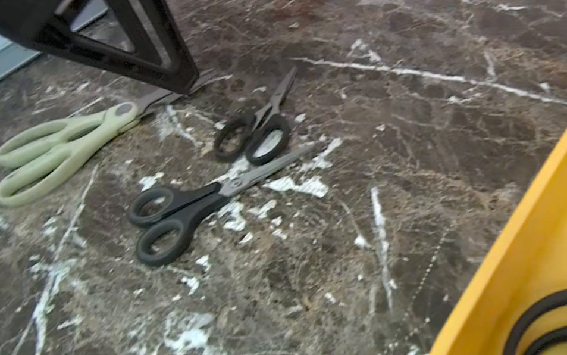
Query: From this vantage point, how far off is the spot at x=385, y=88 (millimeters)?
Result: 336
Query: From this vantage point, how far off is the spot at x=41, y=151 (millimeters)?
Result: 404
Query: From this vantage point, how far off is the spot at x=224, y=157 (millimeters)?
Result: 331
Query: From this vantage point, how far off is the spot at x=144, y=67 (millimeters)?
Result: 230
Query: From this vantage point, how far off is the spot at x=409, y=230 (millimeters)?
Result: 239
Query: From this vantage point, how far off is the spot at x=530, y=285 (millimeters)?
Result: 183
